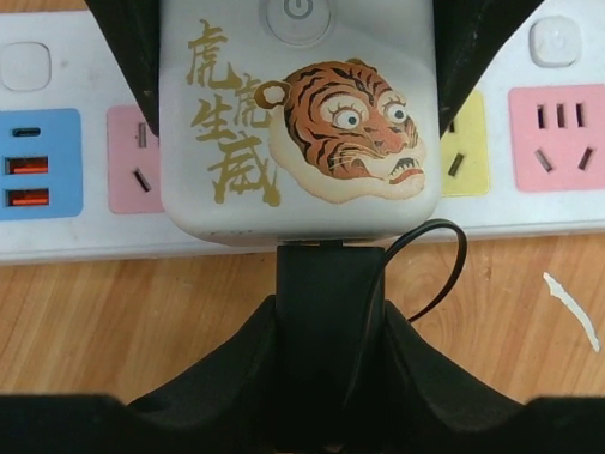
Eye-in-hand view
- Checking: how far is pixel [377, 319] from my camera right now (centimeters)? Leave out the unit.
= 11.6
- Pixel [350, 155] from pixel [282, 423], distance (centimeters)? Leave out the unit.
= 6.1
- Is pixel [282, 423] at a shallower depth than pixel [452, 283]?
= yes
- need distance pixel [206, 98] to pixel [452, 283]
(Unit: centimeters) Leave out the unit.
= 11.3
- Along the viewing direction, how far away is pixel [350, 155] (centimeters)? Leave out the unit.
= 10.1
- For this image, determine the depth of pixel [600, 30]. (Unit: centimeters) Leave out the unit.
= 16.4
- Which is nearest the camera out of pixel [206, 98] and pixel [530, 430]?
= pixel [530, 430]
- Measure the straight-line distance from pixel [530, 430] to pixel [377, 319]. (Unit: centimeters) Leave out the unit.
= 8.0
